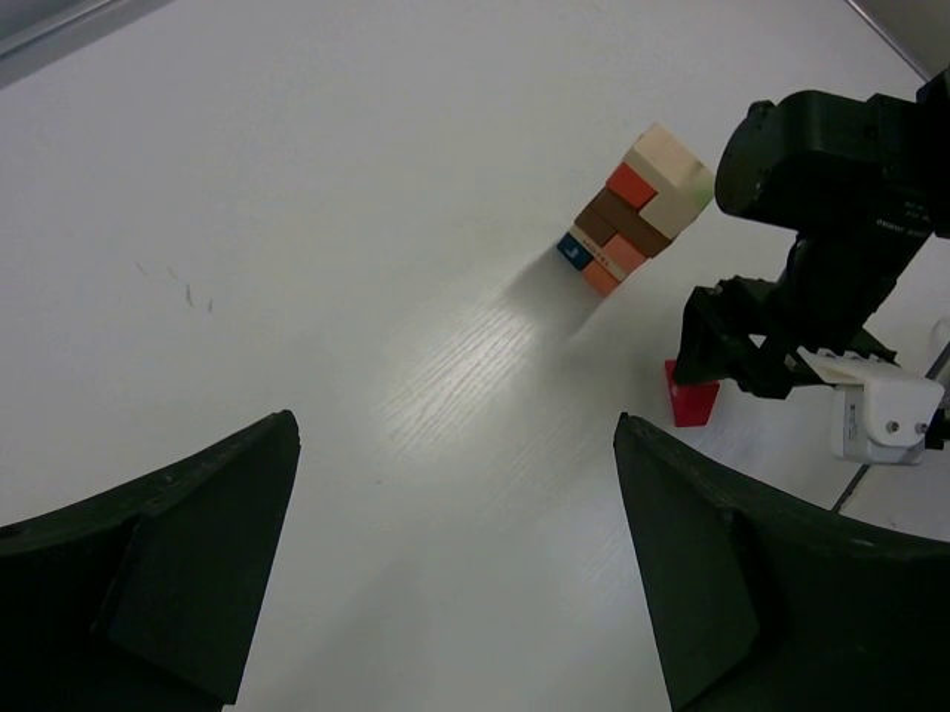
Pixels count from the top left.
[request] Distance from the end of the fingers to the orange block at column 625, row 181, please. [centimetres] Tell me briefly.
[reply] approx 29.5 cm
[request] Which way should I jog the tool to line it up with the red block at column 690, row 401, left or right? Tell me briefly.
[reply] Looks like right.
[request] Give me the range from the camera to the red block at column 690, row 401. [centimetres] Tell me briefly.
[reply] Estimated at 47.8 cm.
